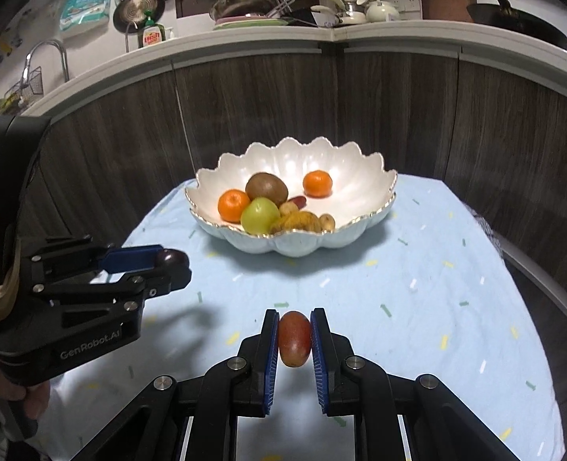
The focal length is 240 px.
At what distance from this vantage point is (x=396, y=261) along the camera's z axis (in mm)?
259

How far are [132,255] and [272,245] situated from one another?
0.424ft

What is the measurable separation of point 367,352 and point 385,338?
2.2 centimetres

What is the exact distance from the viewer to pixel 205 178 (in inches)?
14.01

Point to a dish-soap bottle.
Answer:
(154, 35)

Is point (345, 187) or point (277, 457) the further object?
point (345, 187)

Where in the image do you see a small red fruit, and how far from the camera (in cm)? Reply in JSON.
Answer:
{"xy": [294, 344], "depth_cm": 10.7}

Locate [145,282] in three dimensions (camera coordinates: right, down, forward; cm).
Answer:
(-7.9, 2.8, 12.1)

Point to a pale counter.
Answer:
(251, 39)

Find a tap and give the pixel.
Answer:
(64,59)

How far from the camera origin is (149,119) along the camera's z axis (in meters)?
0.459

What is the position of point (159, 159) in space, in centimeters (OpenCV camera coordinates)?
(-30.0, -17.8, 52.1)

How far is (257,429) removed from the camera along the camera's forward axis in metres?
0.134

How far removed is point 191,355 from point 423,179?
18.78 inches

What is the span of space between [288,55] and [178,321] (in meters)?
0.637

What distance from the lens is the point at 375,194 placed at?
12.50 inches

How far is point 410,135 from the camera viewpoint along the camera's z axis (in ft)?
1.548

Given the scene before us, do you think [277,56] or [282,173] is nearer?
[282,173]

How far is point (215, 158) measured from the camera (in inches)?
23.28

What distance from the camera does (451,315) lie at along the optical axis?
0.186m

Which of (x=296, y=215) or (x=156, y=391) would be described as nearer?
(x=156, y=391)
